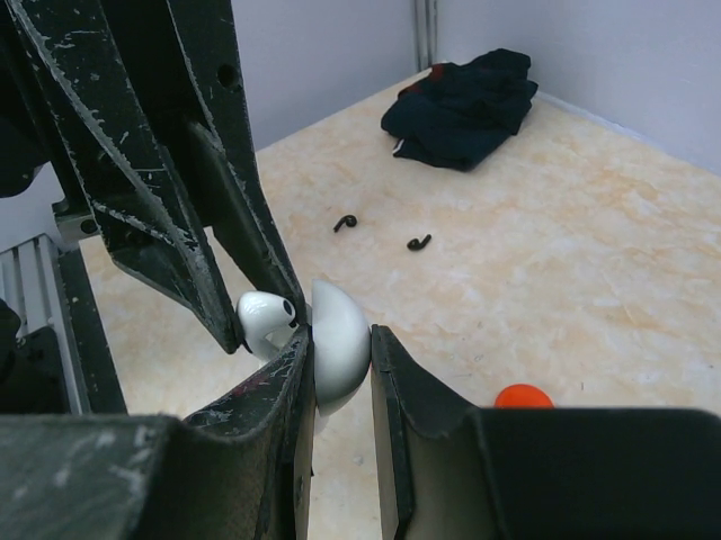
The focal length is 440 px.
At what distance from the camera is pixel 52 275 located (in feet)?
1.964

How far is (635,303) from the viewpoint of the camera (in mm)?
431

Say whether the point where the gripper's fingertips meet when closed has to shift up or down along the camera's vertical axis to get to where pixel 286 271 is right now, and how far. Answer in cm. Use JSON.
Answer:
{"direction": "up", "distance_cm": 2.1}

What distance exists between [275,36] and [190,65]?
641 millimetres

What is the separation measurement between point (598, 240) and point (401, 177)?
0.265m

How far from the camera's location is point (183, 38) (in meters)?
0.132

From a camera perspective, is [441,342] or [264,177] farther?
[264,177]

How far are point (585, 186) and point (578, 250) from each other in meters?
0.113

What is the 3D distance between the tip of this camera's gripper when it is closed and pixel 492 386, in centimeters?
29.1

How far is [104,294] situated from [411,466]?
59.5cm

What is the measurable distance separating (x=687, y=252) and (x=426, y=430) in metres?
0.520

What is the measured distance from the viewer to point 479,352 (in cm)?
42.4

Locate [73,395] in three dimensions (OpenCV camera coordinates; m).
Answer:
(-0.305, 0.130, 0.464)

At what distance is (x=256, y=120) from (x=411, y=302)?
18.31 inches

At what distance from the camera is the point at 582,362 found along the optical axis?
399 millimetres

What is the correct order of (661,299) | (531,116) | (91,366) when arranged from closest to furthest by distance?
(661,299) < (91,366) < (531,116)

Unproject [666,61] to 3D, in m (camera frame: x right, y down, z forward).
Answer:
(0.363, -0.252, 0.517)

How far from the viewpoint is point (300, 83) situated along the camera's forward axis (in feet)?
2.484

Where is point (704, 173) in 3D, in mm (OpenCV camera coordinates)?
(419, -122, 531)

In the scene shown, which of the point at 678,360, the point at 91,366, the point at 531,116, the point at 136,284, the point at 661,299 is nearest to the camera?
the point at 678,360

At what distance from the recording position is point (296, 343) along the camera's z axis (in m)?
0.123

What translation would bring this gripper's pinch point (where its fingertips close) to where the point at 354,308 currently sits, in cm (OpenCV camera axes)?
(0.2, -0.9, -0.5)

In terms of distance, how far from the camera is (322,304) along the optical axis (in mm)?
141

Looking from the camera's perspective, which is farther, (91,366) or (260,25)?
(260,25)

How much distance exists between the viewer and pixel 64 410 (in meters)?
0.450

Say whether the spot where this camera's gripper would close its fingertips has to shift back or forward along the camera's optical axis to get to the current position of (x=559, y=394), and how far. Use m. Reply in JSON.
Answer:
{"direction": "forward", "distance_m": 0.236}
